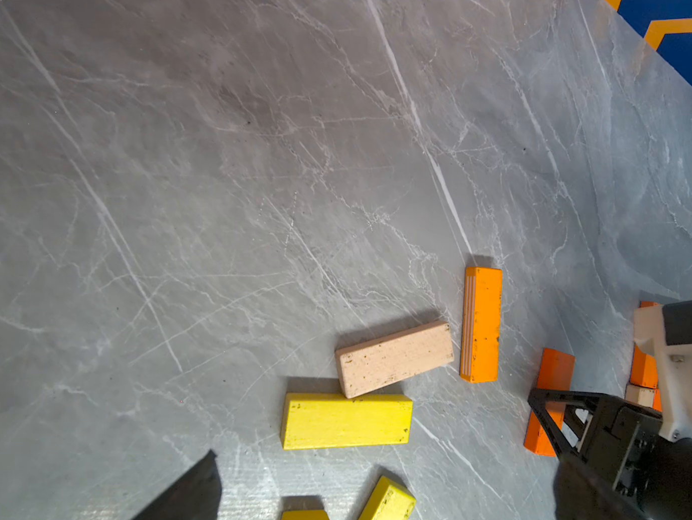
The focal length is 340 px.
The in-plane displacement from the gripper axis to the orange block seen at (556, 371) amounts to 16cm to the right and 13cm down.
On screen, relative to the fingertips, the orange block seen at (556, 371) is higher.
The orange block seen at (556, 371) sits 32cm from the camera.
